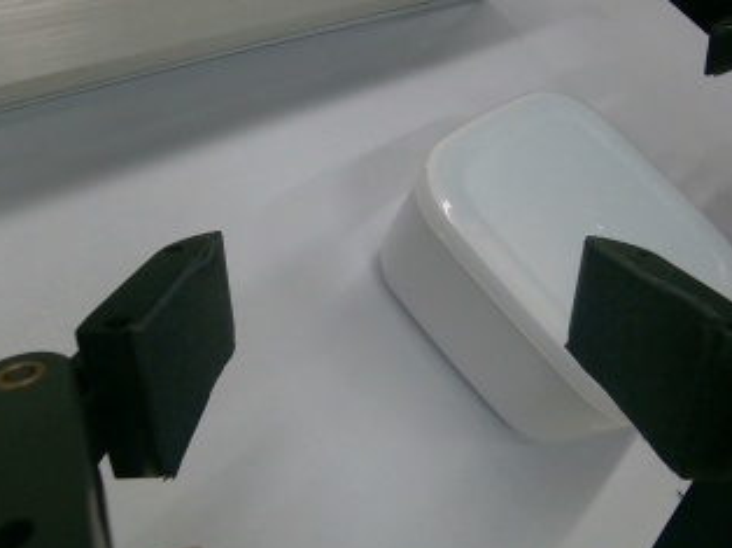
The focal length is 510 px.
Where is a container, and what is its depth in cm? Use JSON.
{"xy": [537, 180], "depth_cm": 18.9}
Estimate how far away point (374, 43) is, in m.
0.305
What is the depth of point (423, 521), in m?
0.180
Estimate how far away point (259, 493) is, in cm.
16.7
